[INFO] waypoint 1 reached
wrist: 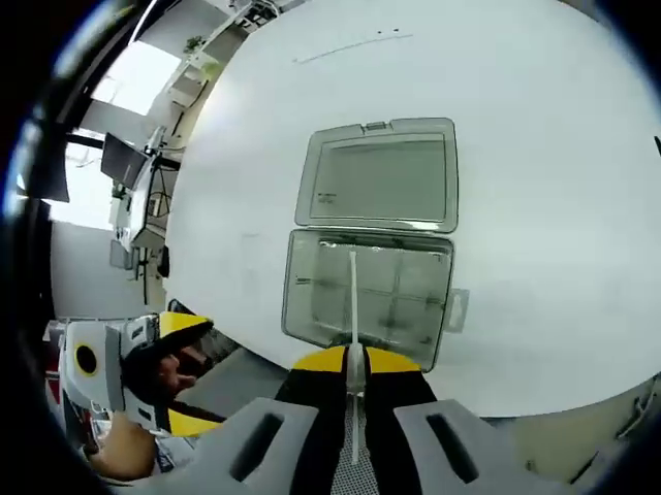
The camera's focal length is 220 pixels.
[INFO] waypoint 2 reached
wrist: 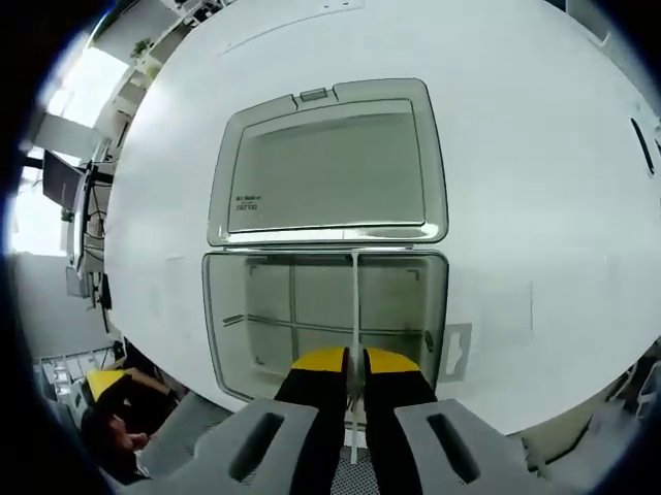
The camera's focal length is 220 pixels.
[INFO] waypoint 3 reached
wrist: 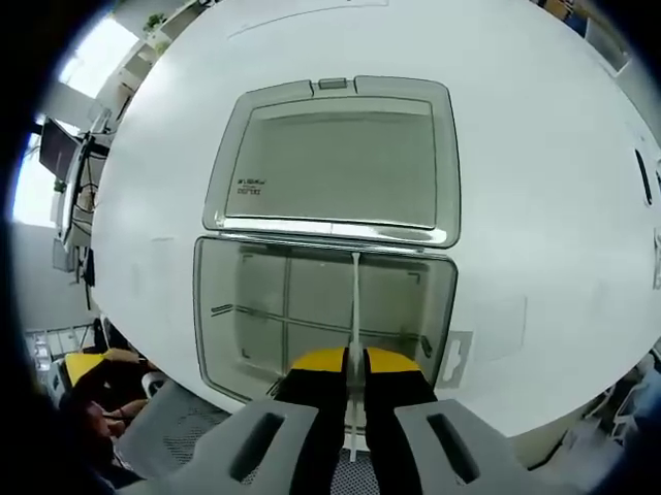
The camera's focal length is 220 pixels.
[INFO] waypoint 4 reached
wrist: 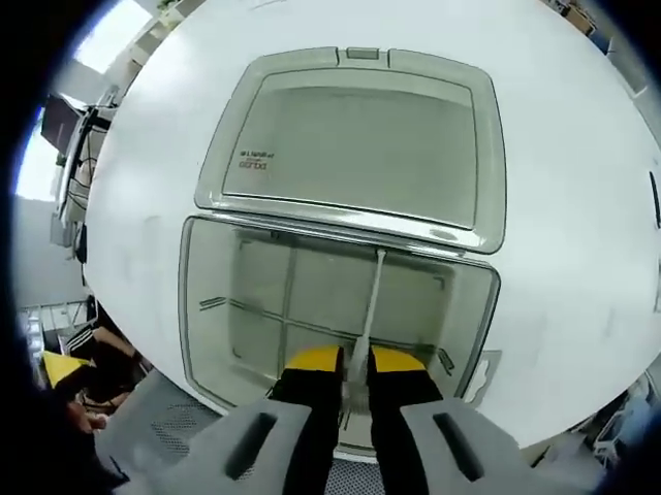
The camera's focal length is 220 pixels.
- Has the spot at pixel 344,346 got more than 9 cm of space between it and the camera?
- Yes.
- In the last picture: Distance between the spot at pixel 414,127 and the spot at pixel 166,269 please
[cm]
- 23.5 cm.
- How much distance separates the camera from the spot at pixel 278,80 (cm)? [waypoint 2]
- 18.5 cm.
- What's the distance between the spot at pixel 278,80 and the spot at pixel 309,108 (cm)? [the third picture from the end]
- 11.1 cm.
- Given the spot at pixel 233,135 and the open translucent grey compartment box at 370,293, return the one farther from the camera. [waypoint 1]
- The spot at pixel 233,135.
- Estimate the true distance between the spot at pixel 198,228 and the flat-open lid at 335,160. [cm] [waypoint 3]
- 15.1 cm.
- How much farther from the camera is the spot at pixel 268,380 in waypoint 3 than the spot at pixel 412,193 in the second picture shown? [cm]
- 3.7 cm.
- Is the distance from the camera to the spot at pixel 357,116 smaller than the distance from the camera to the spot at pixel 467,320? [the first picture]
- No.
